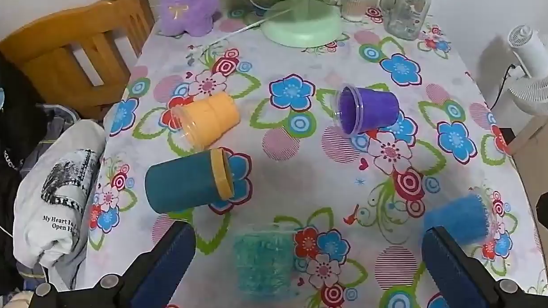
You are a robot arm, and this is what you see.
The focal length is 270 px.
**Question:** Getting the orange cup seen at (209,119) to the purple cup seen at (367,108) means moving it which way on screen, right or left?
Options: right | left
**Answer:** right

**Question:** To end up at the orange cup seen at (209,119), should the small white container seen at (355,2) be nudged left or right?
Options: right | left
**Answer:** left

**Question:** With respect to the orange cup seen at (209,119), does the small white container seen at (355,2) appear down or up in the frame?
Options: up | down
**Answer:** up

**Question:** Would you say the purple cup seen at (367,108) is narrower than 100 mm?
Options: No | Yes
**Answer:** Yes

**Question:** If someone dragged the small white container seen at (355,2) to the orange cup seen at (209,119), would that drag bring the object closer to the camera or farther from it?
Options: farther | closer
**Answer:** closer

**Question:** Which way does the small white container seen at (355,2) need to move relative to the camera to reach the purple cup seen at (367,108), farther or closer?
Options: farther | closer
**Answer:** closer

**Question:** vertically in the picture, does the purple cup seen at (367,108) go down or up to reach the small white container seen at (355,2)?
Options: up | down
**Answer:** up

